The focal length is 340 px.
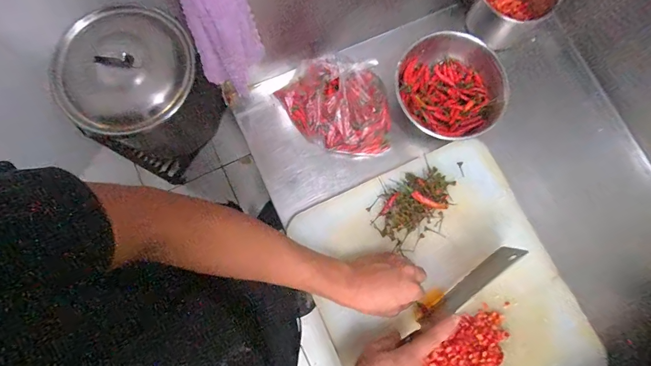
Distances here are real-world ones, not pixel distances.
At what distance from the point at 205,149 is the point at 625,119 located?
1.242 m

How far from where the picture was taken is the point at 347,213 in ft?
1.714

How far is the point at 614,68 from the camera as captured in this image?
59.6 centimetres

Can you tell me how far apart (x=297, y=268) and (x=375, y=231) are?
0.553 feet

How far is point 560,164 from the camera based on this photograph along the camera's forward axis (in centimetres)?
66.1

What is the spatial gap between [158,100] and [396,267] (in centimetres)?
83.8

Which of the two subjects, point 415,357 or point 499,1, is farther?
point 499,1

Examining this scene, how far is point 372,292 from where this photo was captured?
0.421 metres

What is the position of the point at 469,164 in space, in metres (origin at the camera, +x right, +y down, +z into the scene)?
(0.225, -0.029, 0.534)

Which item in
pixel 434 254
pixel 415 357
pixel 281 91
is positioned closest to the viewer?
pixel 415 357

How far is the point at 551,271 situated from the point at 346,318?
319 millimetres

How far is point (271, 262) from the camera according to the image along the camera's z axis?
1.225ft

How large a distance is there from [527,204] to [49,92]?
119.3cm

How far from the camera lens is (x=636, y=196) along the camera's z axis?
1.896 ft

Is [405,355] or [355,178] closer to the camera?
[405,355]

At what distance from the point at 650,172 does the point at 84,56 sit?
130.7cm

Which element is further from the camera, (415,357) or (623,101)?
(623,101)

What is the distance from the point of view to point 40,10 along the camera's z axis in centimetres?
109.5

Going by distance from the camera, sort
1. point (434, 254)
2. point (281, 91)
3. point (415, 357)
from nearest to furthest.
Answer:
point (415, 357)
point (434, 254)
point (281, 91)

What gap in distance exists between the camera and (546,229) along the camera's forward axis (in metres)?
0.654

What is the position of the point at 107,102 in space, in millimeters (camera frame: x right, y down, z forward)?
(-594, -220, 933)

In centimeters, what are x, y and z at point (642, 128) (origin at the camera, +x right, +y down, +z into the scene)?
(53.7, -9.3, 58.1)

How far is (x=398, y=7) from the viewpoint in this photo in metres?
0.580
